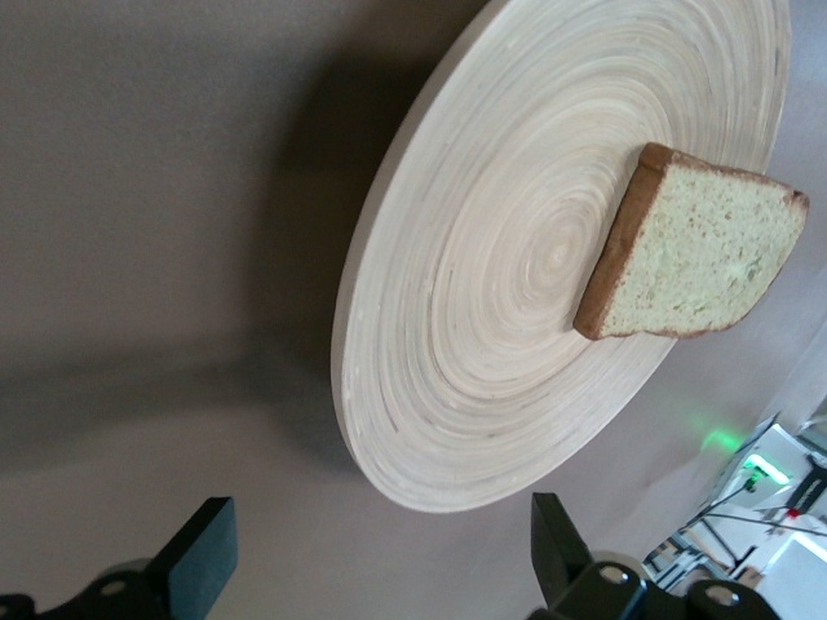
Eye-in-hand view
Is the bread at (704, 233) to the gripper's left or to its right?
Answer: Right.
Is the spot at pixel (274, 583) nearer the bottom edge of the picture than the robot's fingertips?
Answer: Yes.
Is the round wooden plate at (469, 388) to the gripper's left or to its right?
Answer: Right.
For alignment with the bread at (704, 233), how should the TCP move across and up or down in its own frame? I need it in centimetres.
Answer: 17.8 cm to the right, 9.9 cm up.
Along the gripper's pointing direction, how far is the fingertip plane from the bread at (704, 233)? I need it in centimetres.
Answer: 13.6 cm.
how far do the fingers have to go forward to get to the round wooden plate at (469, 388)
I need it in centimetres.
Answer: 11.3 cm.
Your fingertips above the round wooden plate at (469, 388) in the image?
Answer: No.
